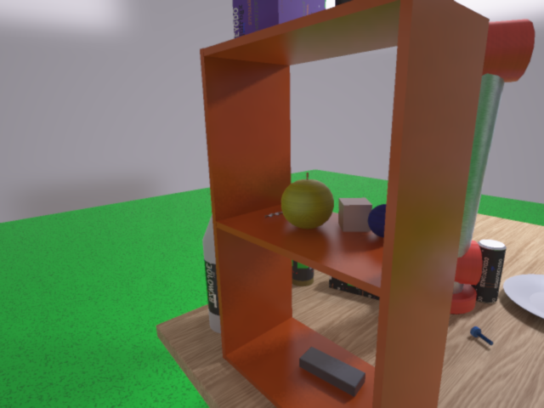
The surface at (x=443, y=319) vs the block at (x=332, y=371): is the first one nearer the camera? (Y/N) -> Y
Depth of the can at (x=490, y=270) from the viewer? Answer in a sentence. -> The can at (x=490, y=270) appears at a camera distance of 0.70 m.
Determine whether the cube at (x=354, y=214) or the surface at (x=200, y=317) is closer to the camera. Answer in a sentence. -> Weighing the cube at (x=354, y=214) against the surface at (x=200, y=317) for camera distance, the nearer is the cube at (x=354, y=214).
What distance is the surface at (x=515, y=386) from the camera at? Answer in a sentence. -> The camera depth at the surface at (x=515, y=386) is 0.51 m.
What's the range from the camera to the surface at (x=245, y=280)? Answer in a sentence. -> The surface at (x=245, y=280) lies at roughly 0.57 m from the camera.
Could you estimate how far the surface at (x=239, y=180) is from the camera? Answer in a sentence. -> The distance between the lens and the surface at (x=239, y=180) is 0.52 m.
